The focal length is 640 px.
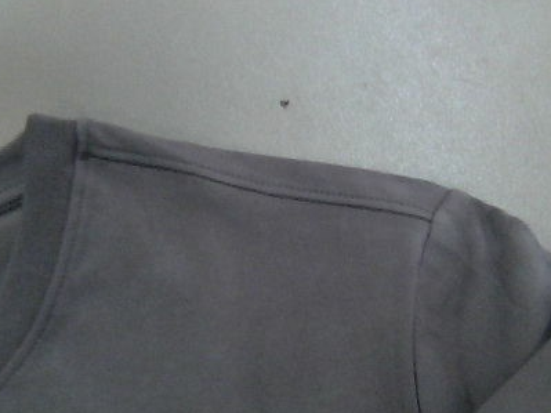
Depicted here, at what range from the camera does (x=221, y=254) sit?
0.222 meters

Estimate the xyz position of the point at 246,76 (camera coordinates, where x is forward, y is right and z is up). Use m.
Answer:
(0.246, -0.011, 0.049)

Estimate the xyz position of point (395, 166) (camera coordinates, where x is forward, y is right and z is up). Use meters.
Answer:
(0.229, 0.043, 0.014)

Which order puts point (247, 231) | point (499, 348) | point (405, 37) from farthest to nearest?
point (405, 37)
point (247, 231)
point (499, 348)

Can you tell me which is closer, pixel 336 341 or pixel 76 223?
pixel 336 341

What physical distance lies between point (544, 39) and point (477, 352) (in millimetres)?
122

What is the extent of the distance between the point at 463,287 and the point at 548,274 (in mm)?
29

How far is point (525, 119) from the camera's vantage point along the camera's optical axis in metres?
0.231

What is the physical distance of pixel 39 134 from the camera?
244 mm

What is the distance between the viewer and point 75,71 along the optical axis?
25.3cm

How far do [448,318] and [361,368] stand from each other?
33 mm

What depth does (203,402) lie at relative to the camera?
205mm

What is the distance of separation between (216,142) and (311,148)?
3.5 centimetres

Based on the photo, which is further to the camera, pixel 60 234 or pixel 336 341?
pixel 60 234

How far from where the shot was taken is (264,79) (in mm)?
245

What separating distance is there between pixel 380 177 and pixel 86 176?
107 mm

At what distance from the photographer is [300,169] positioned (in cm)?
23.1

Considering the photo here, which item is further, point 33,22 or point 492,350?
point 33,22

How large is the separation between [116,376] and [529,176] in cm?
15.8

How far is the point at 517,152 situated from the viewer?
8.93 inches

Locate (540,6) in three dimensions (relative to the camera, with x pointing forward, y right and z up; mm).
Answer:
(246, 102, 77)

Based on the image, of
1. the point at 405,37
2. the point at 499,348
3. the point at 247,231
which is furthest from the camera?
the point at 405,37

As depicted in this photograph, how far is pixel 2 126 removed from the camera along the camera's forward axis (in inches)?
9.73
